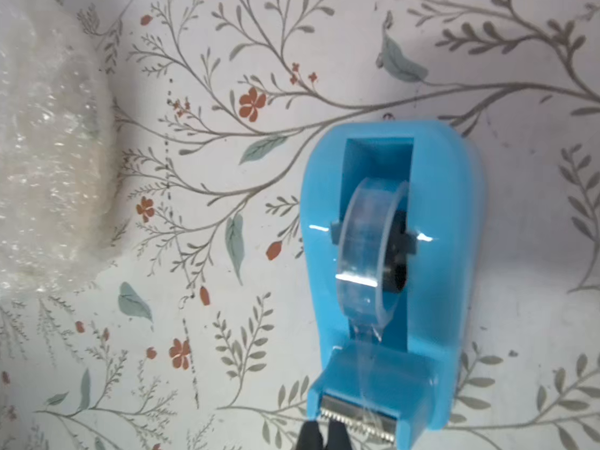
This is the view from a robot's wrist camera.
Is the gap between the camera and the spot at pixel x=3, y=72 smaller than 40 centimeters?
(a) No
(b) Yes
b
